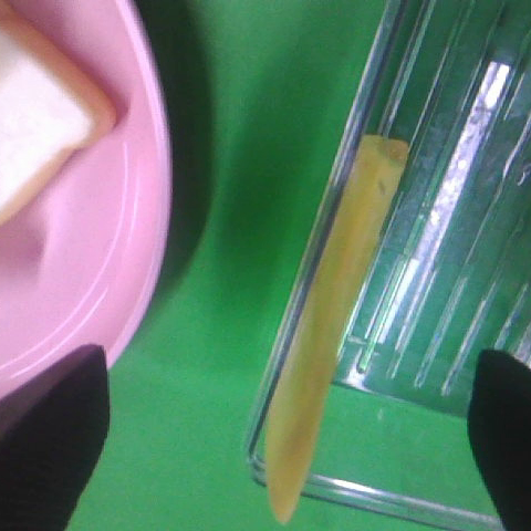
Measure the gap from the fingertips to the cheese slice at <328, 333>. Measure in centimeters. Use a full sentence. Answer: The cheese slice at <328, 333> lies roughly 1.6 cm from the fingertips.
